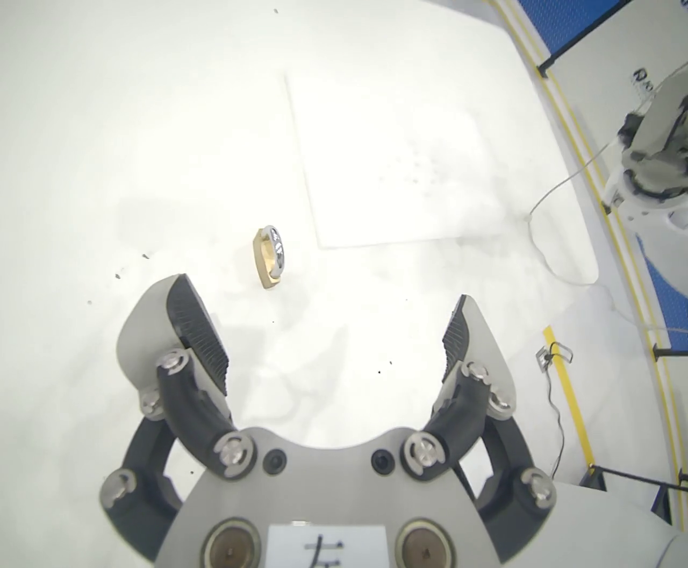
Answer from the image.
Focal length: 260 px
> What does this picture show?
A two-fingered robot gripper is held over a white surface with a small brass and silver padlock lying on it, and there is a white machine and a cable off to the right.
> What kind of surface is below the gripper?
It is a plain white tabletop with a few dark specks on it.
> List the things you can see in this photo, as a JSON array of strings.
["robot gripper", "padlock", "white table", "white sheet or panel", "cables", "white machine", "yellow tape lines", "blue panels"]
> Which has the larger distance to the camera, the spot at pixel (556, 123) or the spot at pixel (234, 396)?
The spot at pixel (556, 123).
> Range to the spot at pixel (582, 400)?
1626 millimeters.
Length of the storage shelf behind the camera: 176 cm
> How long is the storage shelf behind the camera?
The storage shelf behind the camera is 176 cm long.
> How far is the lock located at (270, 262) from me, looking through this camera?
204 millimeters.
